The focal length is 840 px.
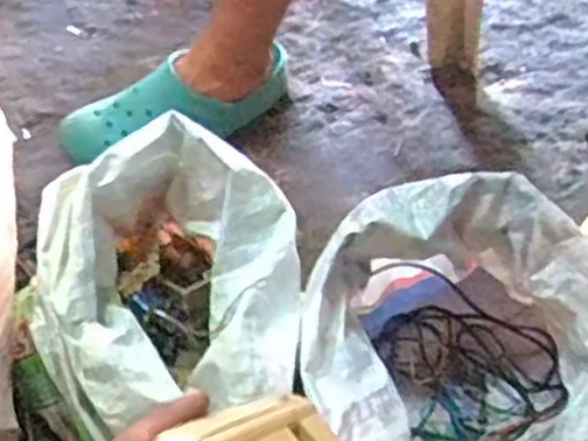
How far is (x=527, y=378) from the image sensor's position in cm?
82.7

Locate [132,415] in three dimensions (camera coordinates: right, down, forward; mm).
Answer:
(-125, 152, 645)

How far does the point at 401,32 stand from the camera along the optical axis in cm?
117.7

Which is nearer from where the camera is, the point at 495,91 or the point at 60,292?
the point at 60,292

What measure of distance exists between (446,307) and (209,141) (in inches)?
11.88

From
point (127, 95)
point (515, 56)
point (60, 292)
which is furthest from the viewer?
point (515, 56)

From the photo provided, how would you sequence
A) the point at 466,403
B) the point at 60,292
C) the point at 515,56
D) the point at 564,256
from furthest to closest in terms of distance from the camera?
the point at 515,56, the point at 466,403, the point at 564,256, the point at 60,292

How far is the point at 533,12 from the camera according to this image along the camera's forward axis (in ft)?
3.934

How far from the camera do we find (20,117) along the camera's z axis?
1.106 metres

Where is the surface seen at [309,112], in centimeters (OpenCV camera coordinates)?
(2.0, -13.5, 107.9)

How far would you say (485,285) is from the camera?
2.852 ft

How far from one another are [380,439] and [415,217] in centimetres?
18.8

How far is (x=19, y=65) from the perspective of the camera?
1162 millimetres

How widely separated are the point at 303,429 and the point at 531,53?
91.7cm

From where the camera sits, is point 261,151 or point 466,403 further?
point 261,151

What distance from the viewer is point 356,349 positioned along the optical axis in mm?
709

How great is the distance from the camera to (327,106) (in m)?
1.091

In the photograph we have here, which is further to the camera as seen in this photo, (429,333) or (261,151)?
(261,151)

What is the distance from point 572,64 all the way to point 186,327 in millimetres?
675

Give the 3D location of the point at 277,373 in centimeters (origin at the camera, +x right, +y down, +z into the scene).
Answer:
(-1.4, 12.8, 69.9)

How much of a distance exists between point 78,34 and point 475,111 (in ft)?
1.817

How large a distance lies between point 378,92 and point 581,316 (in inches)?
18.71

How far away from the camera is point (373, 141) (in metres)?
1.050
